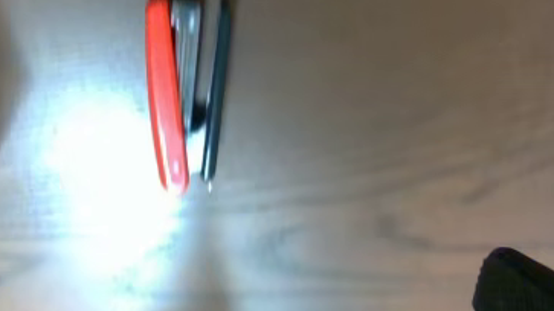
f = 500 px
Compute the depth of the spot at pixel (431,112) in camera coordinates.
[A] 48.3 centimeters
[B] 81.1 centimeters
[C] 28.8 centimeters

C

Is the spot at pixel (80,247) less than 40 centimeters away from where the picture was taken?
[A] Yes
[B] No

A

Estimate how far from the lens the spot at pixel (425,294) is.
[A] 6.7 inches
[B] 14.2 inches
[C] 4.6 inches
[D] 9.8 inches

B

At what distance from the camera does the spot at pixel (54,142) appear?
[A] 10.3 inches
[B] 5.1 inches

A

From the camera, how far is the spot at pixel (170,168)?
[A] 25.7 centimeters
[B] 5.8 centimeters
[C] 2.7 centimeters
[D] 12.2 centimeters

A

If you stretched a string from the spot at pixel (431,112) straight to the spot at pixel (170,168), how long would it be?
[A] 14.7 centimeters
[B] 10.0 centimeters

A

